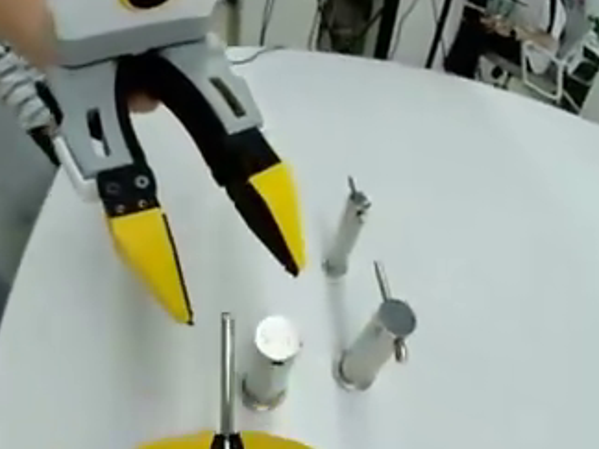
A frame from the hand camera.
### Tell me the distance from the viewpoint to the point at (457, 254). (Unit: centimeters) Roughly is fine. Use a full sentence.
In this image, the depth of the point at (457, 254) is roughly 30 centimeters.

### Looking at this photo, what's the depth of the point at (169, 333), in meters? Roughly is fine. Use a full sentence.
From where the picture was taken, the point at (169, 333) is about 0.21 meters away.

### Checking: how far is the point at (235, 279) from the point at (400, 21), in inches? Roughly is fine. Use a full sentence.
Measured point to point, the point at (235, 279) and the point at (400, 21) are 79 inches apart.

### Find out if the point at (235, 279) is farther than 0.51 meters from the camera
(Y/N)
N

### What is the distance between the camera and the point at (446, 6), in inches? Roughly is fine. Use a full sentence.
The distance between the lens and the point at (446, 6) is 64 inches.

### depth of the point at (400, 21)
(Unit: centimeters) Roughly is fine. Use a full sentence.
The point at (400, 21) is at a depth of 182 centimeters.

